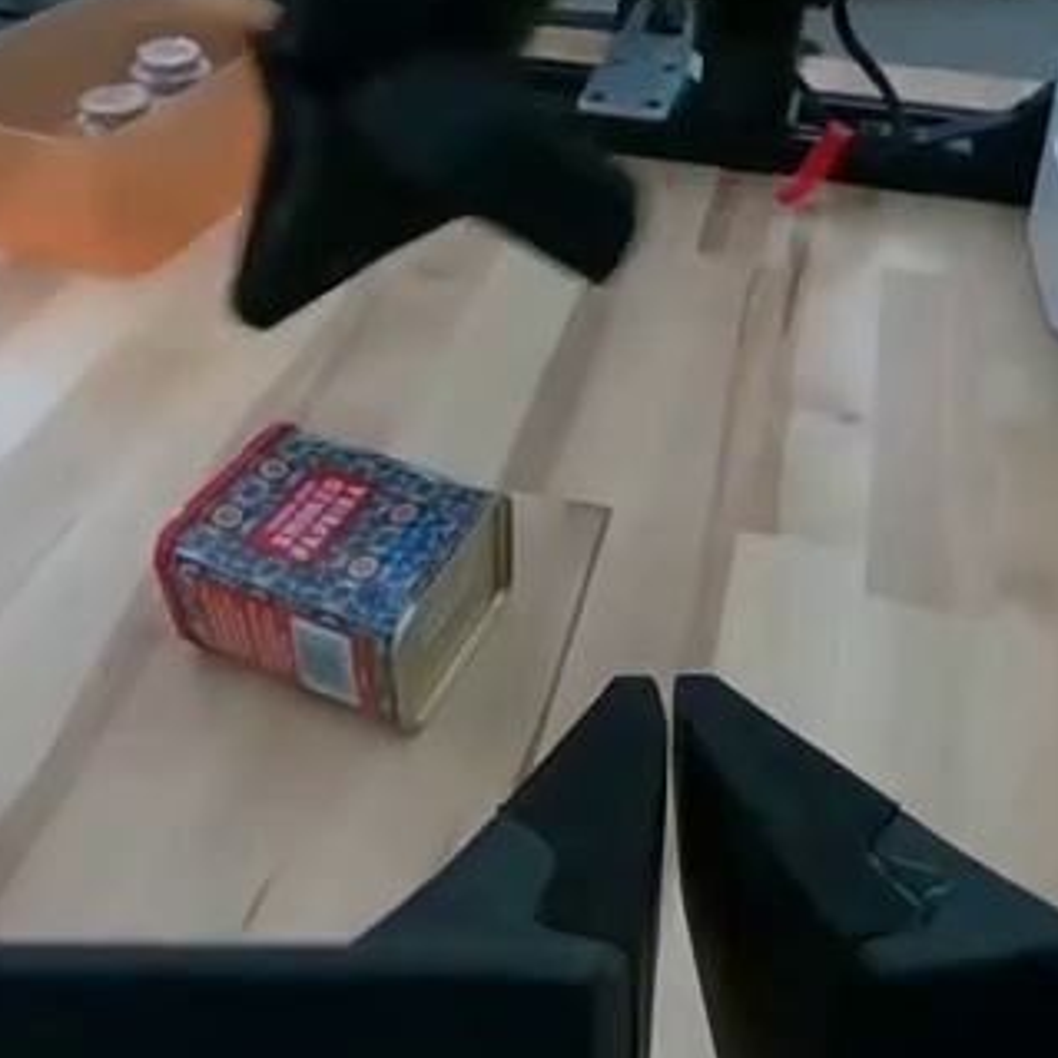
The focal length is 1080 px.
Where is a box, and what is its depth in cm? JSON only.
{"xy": [336, 565], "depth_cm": 29.6}
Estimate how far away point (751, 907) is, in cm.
7.6
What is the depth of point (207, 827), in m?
0.28
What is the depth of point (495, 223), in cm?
23.5
